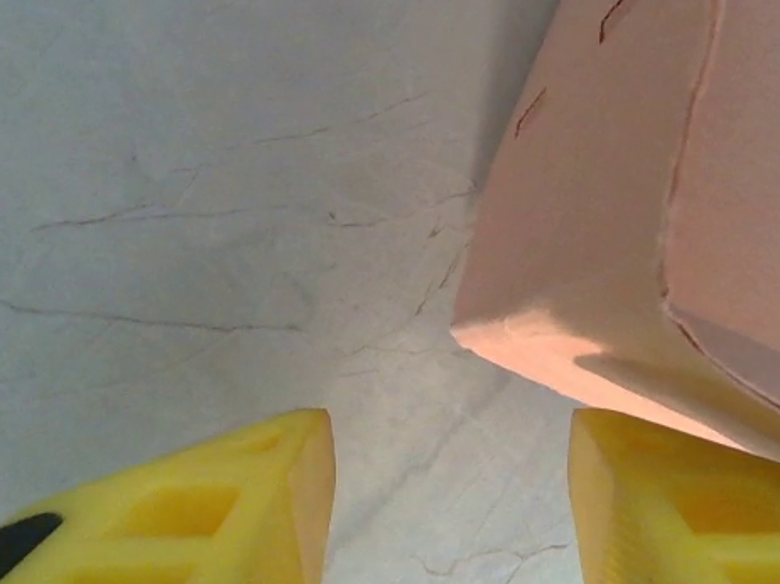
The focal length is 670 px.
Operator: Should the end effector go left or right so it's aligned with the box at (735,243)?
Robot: Right
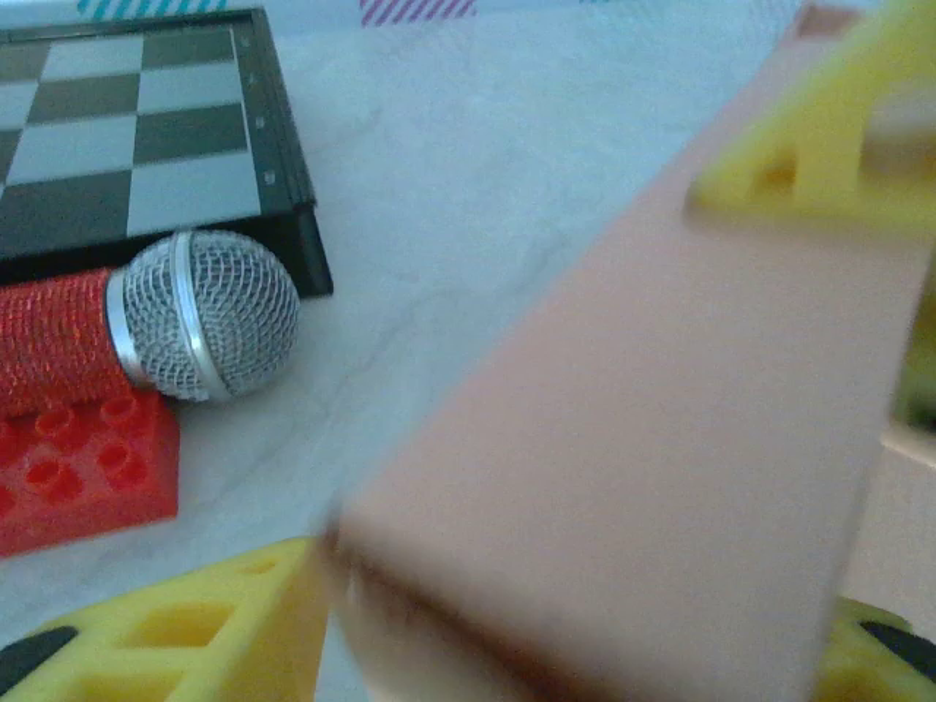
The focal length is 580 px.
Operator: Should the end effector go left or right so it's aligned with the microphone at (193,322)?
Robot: Left
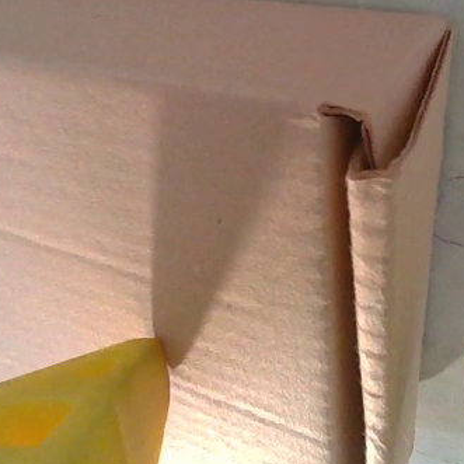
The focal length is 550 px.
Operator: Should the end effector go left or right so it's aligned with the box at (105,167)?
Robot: Left
